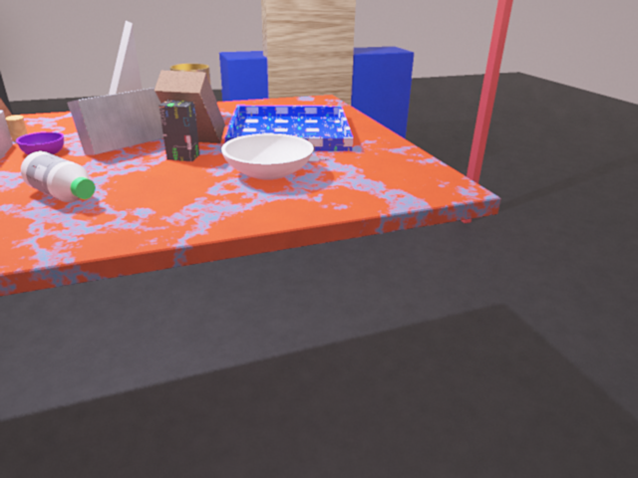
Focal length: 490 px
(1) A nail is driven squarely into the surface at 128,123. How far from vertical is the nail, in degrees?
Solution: 75°.
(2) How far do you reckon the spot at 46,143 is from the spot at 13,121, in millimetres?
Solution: 128 mm.
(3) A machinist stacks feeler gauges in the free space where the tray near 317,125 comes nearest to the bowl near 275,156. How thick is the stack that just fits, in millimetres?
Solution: 36 mm.
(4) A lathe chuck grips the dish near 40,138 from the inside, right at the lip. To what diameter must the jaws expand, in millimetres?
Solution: 72 mm.
